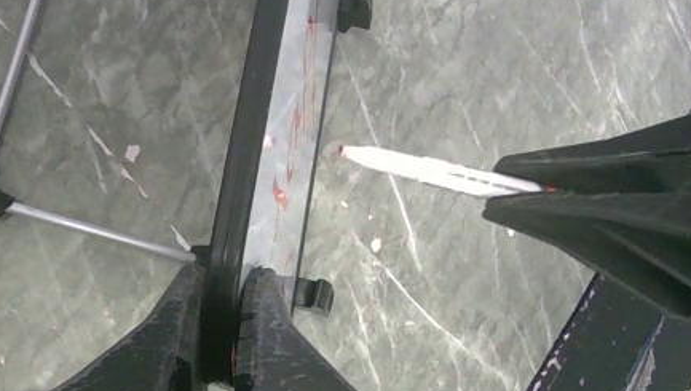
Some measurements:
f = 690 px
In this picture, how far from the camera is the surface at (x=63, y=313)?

27.2 centimeters

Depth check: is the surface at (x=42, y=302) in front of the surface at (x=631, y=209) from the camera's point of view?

no

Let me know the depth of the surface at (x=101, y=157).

29.4 centimeters

